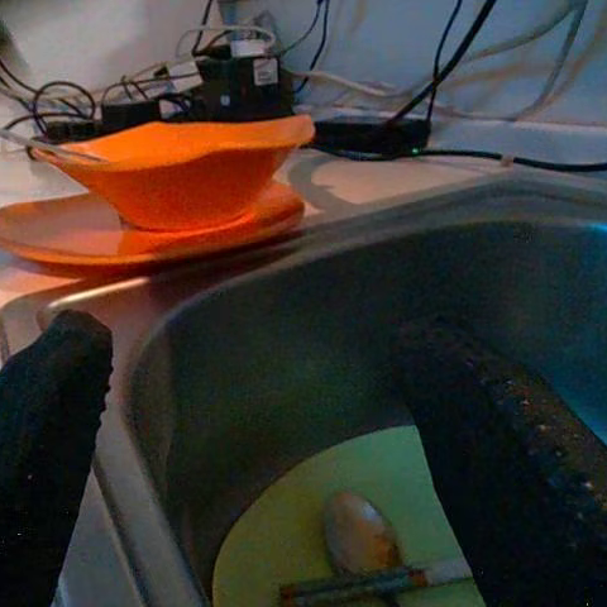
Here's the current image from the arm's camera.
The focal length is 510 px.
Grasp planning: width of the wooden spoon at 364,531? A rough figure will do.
Around 4 cm across.
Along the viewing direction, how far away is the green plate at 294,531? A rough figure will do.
The depth is 32 cm.
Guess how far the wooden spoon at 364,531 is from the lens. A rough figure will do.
30 cm.
